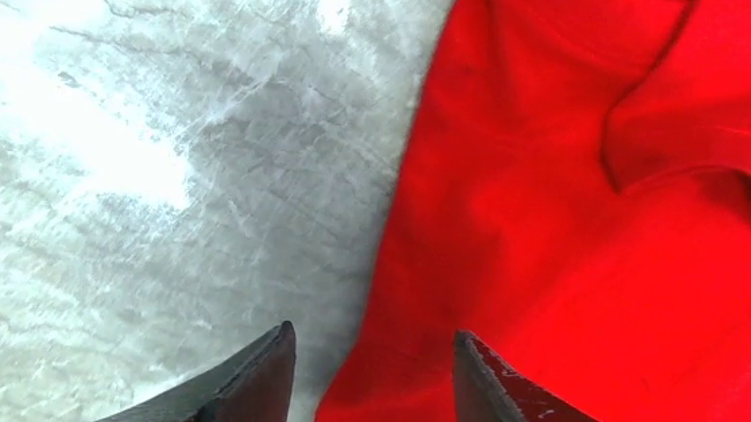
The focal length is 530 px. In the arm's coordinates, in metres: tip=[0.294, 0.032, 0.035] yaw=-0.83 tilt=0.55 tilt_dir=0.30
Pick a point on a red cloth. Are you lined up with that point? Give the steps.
Red cloth: at (608, 209)
Going straight down, the gripper lands at: (355, 300)
Offset right in the picture ≈ 0.085 m
Offset up in the picture ≈ 0.028 m
Picture right, in the arm's axes = (cos(yaw), sin(yaw)) = (cos(-0.83), sin(-0.83)) = (0.675, -0.738)
Picture up, in the arm's axes = (-sin(yaw), cos(yaw)) = (0.738, 0.675)
Move = offset right × picture right + offset up × picture up = 0.085 × (0.675, -0.738) + 0.028 × (0.738, 0.675) = (0.078, -0.044) m
Target = tip + move = (0.294, 0.032) + (0.078, -0.044) = (0.372, -0.012) m
Length of the move = √(0.078² + (-0.044)²) = 0.090 m
Lined up (within 0.02 m)? 0.090 ≥ 0.02, so no
